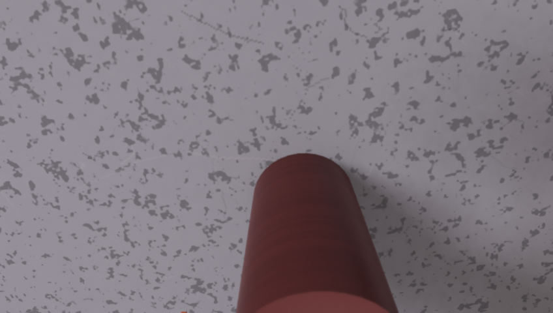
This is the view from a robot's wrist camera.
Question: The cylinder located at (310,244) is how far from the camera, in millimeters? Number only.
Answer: 102

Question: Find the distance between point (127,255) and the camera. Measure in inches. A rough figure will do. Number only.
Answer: 7

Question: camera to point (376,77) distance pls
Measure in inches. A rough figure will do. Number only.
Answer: 6

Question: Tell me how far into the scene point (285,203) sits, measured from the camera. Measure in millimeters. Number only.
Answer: 126

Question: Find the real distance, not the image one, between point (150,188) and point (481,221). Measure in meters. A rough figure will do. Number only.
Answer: 0.16

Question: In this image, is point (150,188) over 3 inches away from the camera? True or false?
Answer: True.

